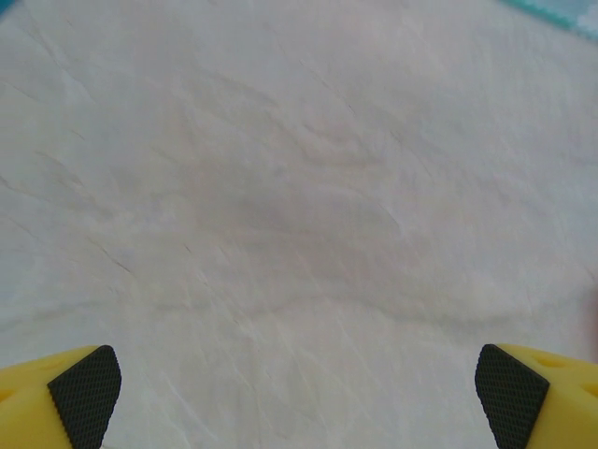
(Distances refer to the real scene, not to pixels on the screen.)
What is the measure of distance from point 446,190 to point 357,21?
0.182 metres

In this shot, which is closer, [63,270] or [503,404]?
[503,404]

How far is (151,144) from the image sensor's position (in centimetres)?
27.4

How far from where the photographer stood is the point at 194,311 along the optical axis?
23.9 centimetres

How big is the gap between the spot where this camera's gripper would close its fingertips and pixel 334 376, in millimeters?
160

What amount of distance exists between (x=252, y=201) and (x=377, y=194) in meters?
0.096

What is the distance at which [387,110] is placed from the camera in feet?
1.026

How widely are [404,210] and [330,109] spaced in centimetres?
10.3

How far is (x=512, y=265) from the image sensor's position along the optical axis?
281 millimetres

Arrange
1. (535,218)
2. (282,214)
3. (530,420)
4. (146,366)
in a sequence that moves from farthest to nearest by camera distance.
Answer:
1. (535,218)
2. (282,214)
3. (146,366)
4. (530,420)

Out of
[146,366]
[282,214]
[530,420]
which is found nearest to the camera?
[530,420]

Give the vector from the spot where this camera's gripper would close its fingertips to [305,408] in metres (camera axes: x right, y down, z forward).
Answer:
(0.006, 0.079, 0.136)

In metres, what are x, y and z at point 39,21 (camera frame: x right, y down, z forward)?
(-0.207, -0.166, 0.296)

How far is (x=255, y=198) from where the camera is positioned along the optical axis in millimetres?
271

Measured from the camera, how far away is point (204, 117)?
0.287 meters

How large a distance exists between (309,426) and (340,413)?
2.1cm

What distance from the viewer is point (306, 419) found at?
22.7 centimetres

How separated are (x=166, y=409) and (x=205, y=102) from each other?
22.1cm

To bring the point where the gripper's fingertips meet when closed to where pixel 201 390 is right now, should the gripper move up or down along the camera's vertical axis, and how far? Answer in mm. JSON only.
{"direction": "down", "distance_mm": 66}

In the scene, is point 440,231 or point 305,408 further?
point 440,231

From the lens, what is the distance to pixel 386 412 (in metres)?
0.235

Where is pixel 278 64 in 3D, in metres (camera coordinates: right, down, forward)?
(-0.013, -0.139, 0.314)

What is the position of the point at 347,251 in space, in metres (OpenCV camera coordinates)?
(0.039, 0.018, 0.267)

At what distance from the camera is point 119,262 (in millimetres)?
243

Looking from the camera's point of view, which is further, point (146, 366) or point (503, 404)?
point (146, 366)

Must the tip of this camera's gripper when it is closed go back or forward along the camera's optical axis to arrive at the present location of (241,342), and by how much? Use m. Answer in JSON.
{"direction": "forward", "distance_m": 0.144}

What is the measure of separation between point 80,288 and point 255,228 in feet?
0.394
